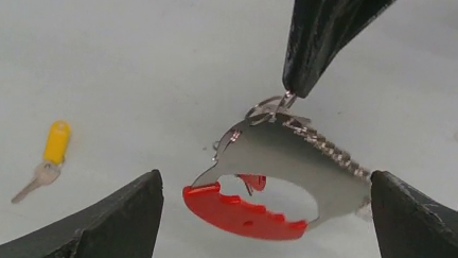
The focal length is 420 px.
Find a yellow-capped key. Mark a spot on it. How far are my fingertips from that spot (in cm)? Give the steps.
Where the fingertips would meet: at (264, 182), depth: about 14.9 cm
Yellow-capped key: at (59, 132), depth: about 42.7 cm
Ahead = object depth - fingertip depth = 42.7 - 14.9 = 27.8 cm
Right of the fingertips: about -21.6 cm
Down from the fingertips: about -1.8 cm
Straight-line distance = sqrt(ahead^2 + right^2 + down^2) = sqrt(27.8^2 + (-21.6)^2 + (-1.8)^2) = 35.3 cm
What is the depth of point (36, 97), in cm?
47.4
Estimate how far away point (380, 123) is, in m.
0.427
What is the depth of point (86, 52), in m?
0.504
